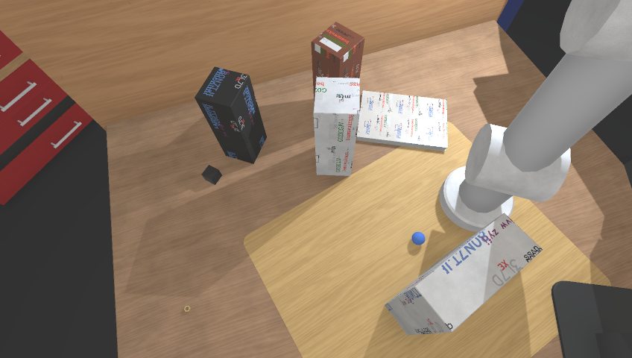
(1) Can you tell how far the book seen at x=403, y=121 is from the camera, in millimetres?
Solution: The depth is 737 millimeters.
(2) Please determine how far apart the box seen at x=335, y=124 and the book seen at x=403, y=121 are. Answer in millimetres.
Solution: Straight line: 269 millimeters.
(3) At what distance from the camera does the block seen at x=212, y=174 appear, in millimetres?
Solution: Looks like 676 millimeters.
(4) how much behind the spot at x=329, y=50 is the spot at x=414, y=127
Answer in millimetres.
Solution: Roughly 153 millimeters.
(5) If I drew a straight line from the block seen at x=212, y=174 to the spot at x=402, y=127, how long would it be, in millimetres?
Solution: It comes to 431 millimeters.
